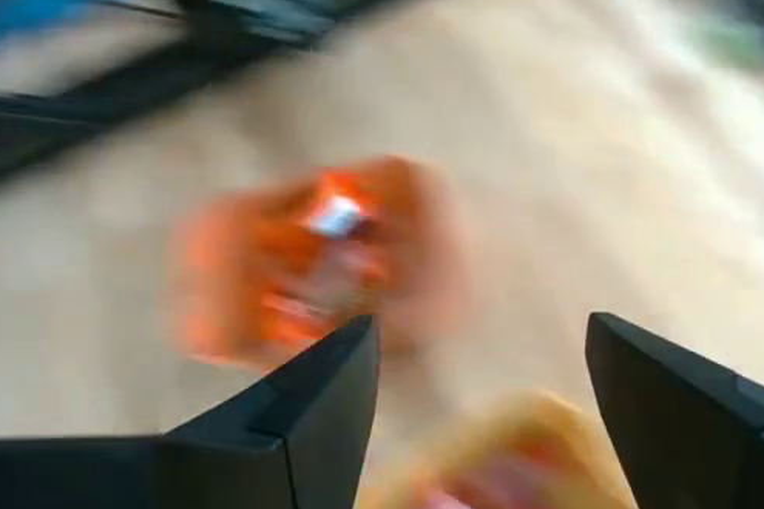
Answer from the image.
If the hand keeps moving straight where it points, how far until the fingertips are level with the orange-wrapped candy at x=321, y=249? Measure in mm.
202 mm
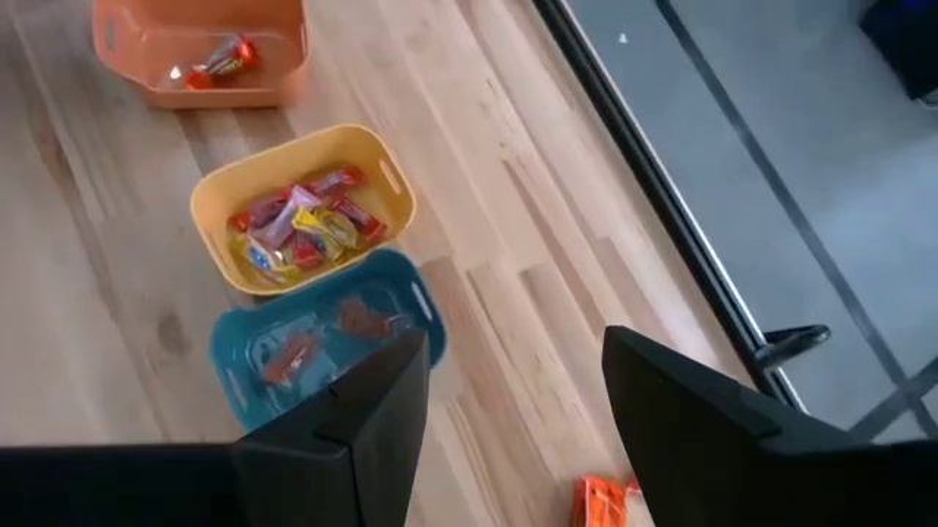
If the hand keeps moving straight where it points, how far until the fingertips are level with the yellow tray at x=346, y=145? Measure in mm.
327 mm
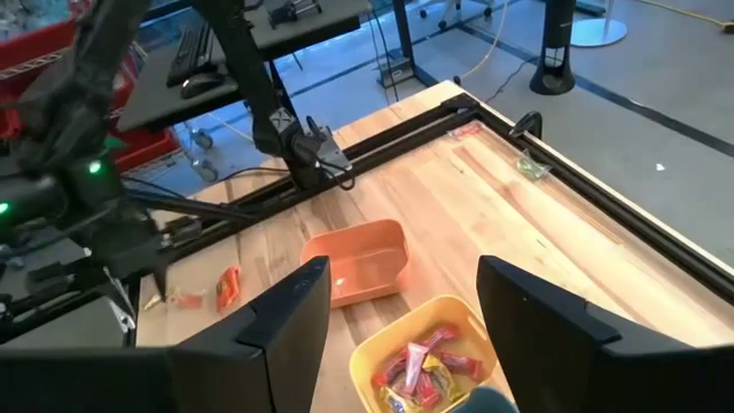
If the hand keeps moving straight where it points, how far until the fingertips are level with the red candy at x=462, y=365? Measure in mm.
242 mm
